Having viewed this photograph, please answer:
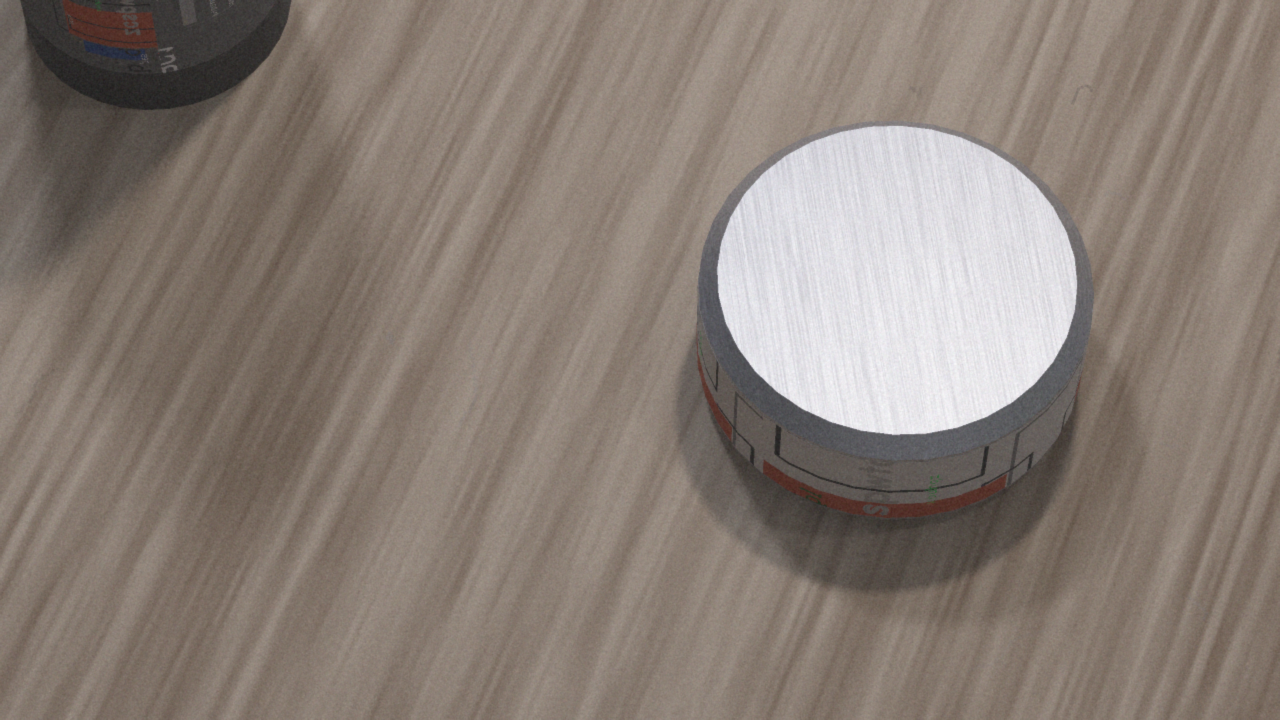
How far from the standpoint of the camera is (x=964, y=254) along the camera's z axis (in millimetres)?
853

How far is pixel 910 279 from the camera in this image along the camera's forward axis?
84.9 cm

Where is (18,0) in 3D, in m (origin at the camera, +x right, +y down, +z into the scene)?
(-0.145, -0.084, 0.928)

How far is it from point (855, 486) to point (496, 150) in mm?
125

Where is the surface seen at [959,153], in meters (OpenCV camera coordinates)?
(0.070, -0.045, 0.865)

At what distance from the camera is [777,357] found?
0.840m

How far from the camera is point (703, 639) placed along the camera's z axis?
846 millimetres

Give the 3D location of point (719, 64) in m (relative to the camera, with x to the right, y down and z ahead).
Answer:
(0.018, -0.068, 0.919)

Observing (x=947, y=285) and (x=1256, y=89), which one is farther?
(x=1256, y=89)

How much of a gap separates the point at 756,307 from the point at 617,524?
5.7 centimetres

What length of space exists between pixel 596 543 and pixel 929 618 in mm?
73

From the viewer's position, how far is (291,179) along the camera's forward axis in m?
0.903

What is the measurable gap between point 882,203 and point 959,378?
0.151ft

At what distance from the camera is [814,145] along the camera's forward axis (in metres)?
0.866

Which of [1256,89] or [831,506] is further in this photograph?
[1256,89]

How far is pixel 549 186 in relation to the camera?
90.2 cm

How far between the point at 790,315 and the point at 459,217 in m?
0.093

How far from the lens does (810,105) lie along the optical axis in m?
0.913

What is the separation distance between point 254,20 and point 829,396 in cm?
16.7

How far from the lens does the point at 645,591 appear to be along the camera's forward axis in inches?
33.53
